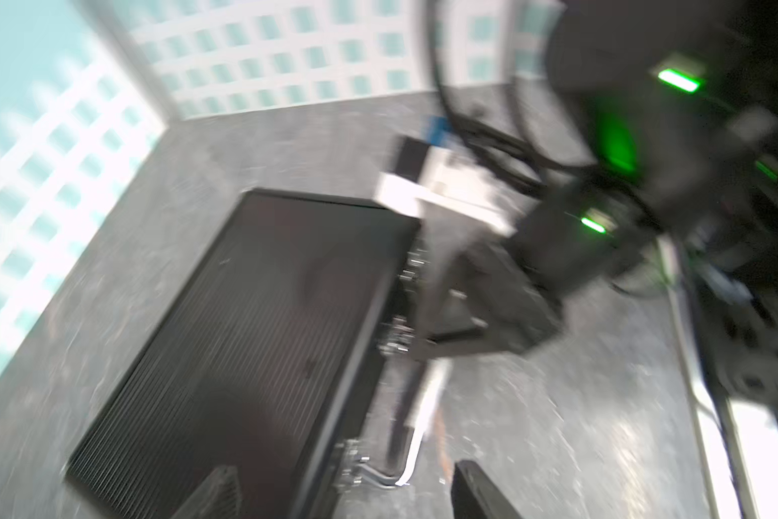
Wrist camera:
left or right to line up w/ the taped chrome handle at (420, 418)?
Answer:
In this image, the taped chrome handle at (420, 418) sits on the gripper's right.
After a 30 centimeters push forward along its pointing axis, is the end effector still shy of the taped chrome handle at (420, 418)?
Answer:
nope
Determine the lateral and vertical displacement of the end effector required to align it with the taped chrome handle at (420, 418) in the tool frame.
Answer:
The in-plane displacement from the gripper axis to the taped chrome handle at (420, 418) amounts to 6.1 centimeters right and 11.8 centimeters down.
